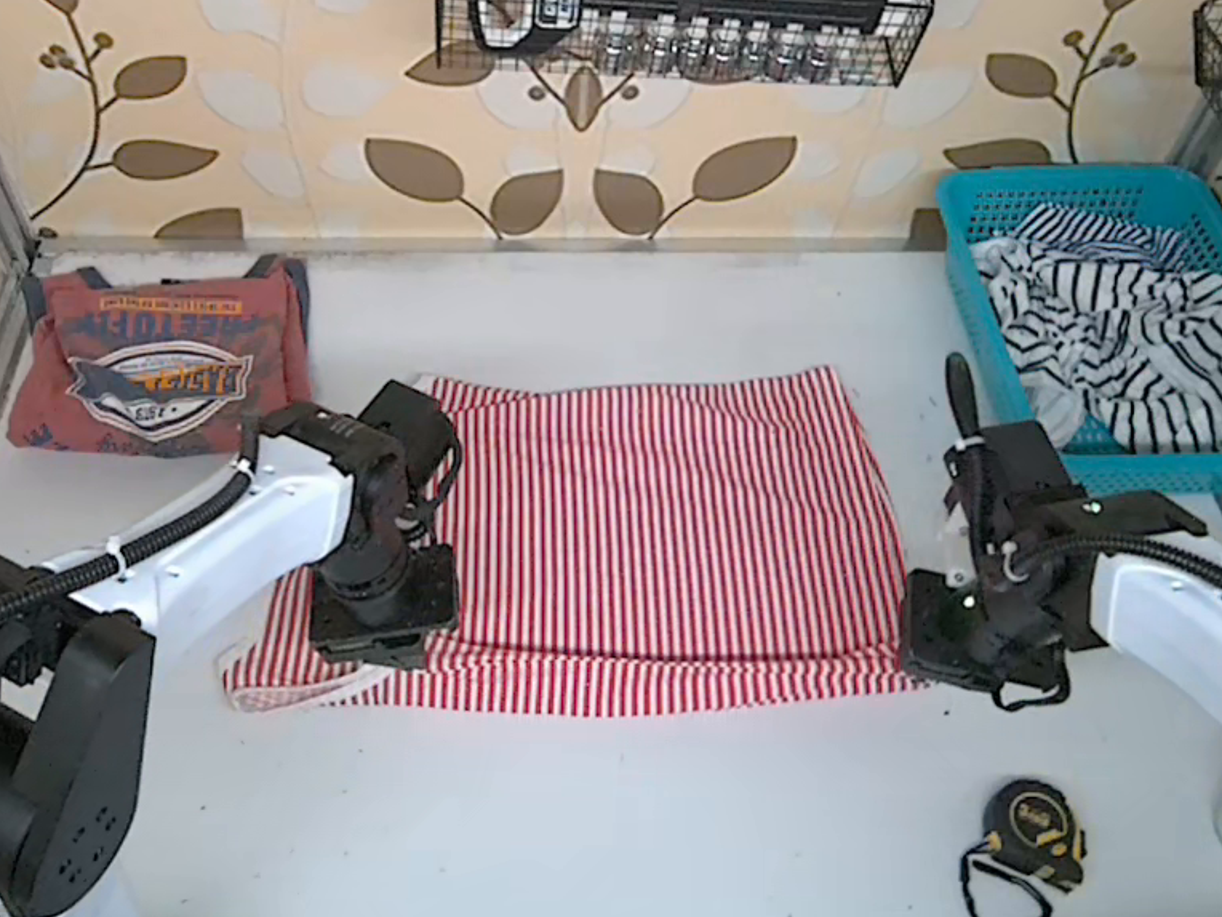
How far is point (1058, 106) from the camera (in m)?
1.139
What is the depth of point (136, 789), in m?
0.515
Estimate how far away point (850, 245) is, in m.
1.254
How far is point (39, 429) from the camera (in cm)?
104.4
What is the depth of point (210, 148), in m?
1.181
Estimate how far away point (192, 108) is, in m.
1.130
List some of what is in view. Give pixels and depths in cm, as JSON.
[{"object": "black tape measure", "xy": [1030, 824], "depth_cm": 83.0}, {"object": "black socket set tool", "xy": [702, 0], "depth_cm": 84.7}, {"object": "black white striped garment", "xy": [1109, 325], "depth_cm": 109.0}]
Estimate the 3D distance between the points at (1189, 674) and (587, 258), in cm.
75.7
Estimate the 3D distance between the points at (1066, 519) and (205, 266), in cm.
86.7
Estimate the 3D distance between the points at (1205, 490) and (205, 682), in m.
0.857
